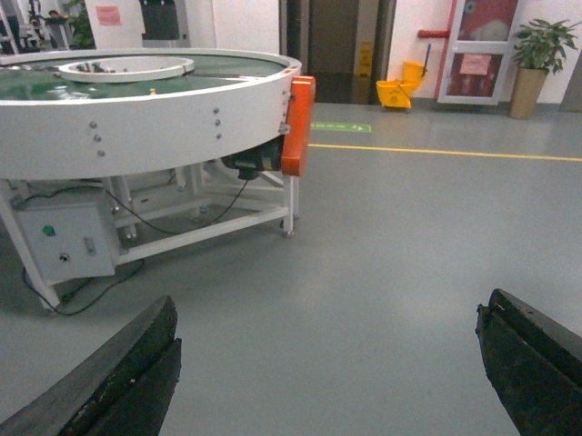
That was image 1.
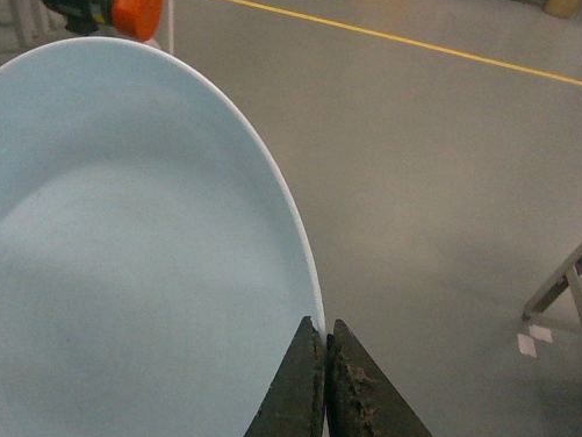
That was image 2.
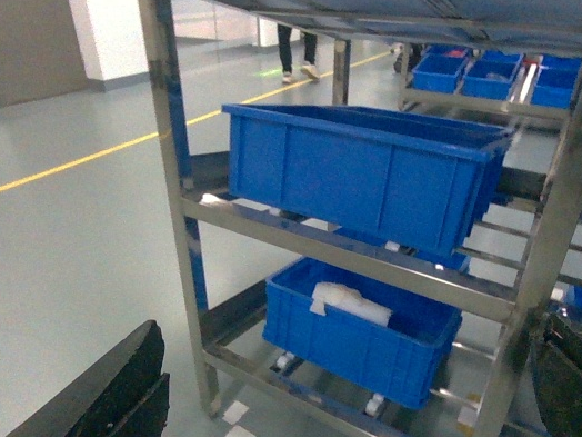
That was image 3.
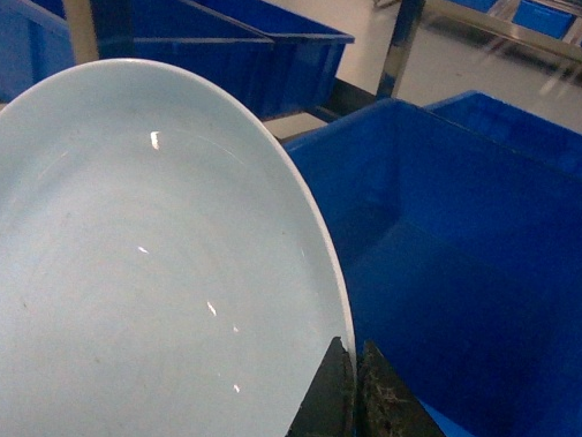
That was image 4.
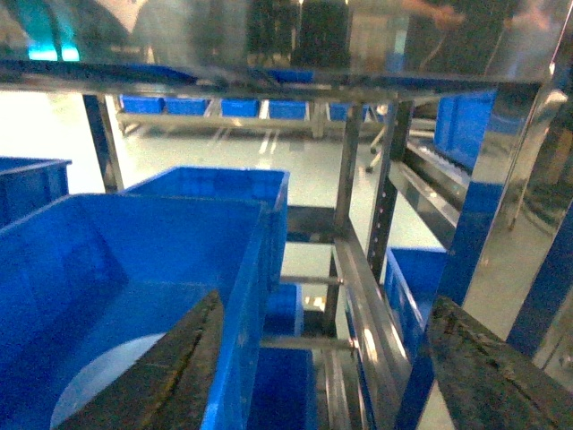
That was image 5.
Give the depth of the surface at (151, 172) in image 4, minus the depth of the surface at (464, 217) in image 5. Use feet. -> -0.2ft.
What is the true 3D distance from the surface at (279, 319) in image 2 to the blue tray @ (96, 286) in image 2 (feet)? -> 0.2ft.
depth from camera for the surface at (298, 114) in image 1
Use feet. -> 5.2ft.
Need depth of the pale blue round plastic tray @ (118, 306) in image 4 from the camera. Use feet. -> 0.5ft.
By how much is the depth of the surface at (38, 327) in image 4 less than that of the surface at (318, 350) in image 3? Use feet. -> 2.8ft.
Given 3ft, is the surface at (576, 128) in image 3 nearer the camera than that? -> Yes.
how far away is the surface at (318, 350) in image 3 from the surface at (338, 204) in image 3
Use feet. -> 1.4ft.
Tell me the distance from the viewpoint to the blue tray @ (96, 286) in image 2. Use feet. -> 0.5ft.
